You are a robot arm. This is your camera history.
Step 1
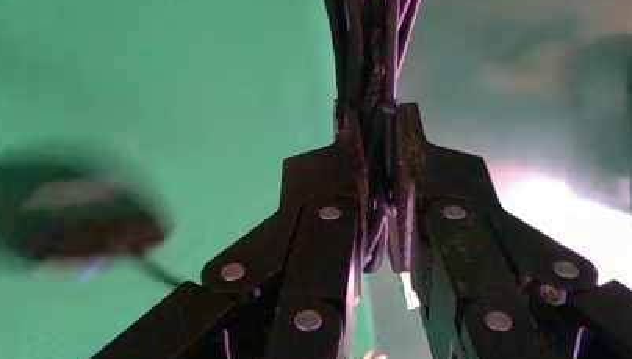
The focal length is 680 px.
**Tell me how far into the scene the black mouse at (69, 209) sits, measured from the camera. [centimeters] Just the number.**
39.6

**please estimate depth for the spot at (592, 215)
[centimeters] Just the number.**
66.2

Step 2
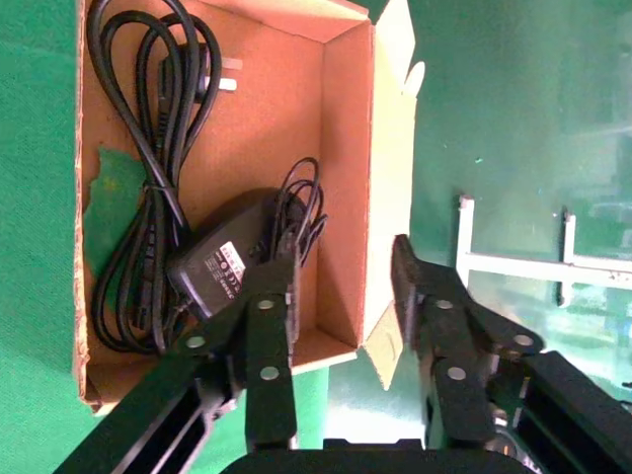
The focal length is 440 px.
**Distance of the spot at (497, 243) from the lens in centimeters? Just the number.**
163.2

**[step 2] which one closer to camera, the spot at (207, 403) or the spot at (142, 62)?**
spot at (207, 403)

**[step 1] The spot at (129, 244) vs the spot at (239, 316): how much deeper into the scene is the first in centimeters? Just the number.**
32.1

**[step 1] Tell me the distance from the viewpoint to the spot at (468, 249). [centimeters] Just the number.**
10.3

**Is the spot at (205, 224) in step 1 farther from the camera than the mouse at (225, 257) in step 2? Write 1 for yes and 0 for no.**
1

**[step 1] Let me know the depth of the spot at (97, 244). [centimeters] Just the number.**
40.9

